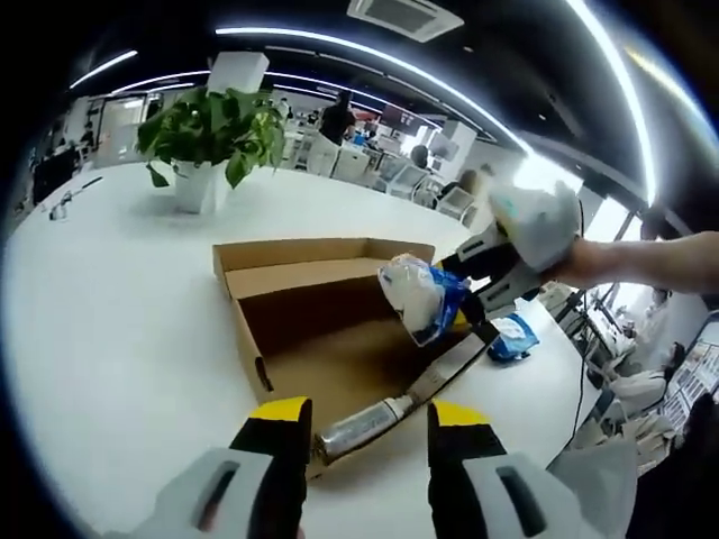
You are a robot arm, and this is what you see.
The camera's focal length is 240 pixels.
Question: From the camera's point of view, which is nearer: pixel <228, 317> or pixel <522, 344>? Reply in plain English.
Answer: That would be pixel <228, 317>.

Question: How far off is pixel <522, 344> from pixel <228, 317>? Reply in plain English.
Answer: About 50.9 cm apart.

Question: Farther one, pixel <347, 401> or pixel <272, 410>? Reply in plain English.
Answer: The farther one is pixel <347, 401>.

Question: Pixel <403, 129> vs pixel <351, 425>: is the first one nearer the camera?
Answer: no

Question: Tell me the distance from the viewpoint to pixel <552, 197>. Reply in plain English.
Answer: I'd say 14.4 cm.

